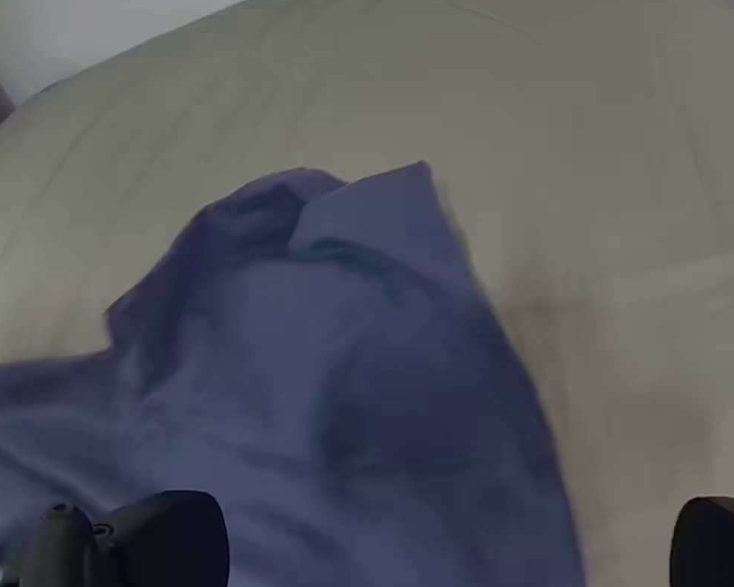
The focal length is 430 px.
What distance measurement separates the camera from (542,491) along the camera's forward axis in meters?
0.134

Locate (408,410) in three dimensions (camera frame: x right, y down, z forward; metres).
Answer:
(0.017, 0.050, 0.176)

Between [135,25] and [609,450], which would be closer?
[609,450]

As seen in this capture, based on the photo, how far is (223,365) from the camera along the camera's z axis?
0.714 feet

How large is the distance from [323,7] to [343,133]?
380 millimetres

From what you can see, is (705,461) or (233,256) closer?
(705,461)

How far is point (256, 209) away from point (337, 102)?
11.9 centimetres

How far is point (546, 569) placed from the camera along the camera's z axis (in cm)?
11.8

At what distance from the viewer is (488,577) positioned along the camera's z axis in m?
0.123

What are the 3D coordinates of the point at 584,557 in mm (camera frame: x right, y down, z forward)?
(72, 95, 117)

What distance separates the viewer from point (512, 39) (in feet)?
1.052

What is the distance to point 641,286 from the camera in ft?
0.533

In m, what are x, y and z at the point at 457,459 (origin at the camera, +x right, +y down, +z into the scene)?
(0.033, 0.064, 0.152)

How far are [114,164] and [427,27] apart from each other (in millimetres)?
348

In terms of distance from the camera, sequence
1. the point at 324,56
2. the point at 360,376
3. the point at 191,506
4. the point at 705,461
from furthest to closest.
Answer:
the point at 324,56
the point at 360,376
the point at 705,461
the point at 191,506

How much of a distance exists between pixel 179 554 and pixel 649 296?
0.636ft

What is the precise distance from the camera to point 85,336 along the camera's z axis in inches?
9.91

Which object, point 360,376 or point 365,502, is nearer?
point 365,502

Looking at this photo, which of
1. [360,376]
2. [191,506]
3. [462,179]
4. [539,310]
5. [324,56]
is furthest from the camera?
[324,56]

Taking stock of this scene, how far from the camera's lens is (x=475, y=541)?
138mm

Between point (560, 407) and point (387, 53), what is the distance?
1.122 ft

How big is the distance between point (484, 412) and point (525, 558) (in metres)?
0.059

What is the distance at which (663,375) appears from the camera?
0.140 meters
